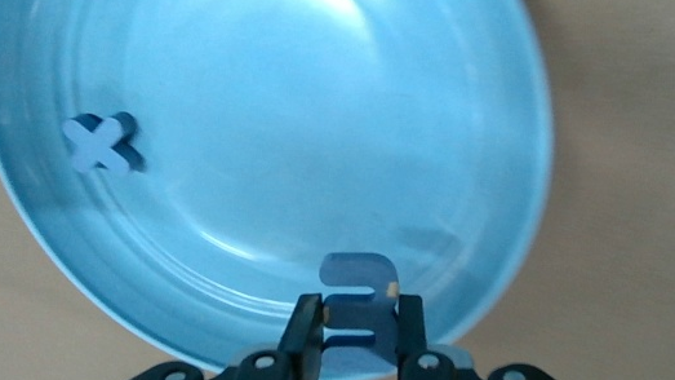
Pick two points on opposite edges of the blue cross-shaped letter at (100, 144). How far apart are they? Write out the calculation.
True size ≈ 2.4 cm
Opposite edges: (72, 150), (132, 138)
Size in the image = √((132 - 72)² + (150 - 138)²) = 61 px
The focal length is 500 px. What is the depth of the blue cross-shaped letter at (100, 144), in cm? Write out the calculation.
Depth = focal length · true size / size in the image = 500 · 2.4 / 61 = 19.7 cm
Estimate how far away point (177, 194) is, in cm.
20.2
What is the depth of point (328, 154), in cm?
18.3
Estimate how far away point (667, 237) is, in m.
0.176
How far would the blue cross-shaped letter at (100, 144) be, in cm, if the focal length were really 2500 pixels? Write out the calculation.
Depth = focal length · true size / size in the image = 2500 · 2.4 / 61 = 98.4 cm
